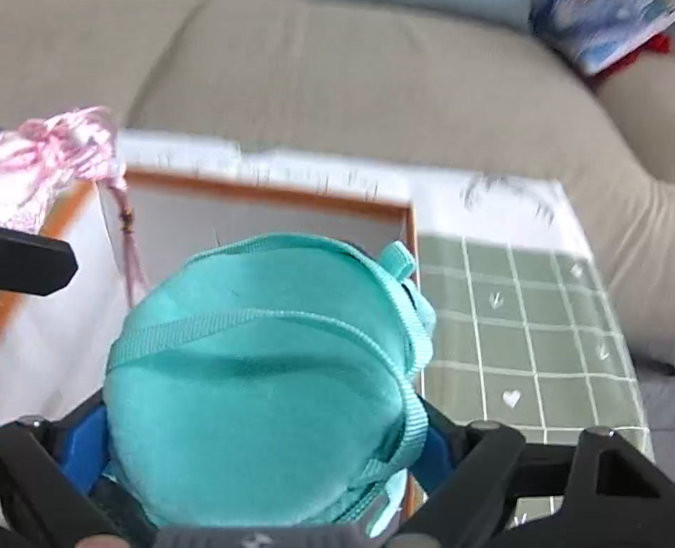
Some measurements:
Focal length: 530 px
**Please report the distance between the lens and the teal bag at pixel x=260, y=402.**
0.108 m.

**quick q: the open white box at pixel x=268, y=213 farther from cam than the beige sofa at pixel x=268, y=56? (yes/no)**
No.

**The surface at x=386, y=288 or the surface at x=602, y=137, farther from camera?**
The surface at x=602, y=137.

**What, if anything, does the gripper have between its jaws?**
It is holding a soft, rounded teal pouch with a strap.

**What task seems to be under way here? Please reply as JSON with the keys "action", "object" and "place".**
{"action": "moving into or out of", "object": "teal pouch", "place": "open box"}

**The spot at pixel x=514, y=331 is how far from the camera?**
0.403 m.

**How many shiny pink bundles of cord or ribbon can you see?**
There is one, at the left side of the photo.

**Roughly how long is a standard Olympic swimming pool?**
An Olympic swimming pool is 50 metres long.

